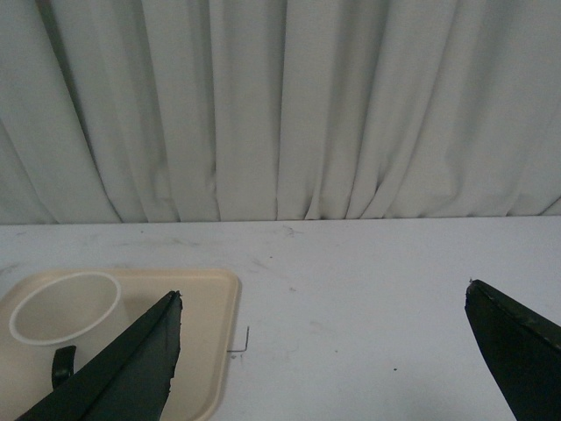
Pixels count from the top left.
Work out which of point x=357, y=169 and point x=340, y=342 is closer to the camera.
point x=340, y=342

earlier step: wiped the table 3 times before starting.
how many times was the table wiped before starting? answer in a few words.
3 times

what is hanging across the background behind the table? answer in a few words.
a pale grey curtain

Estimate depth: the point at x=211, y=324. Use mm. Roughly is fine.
433 millimeters

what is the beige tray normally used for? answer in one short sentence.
it's used for holding or carrying things.

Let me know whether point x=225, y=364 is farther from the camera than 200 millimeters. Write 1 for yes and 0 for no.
1

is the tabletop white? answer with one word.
yes

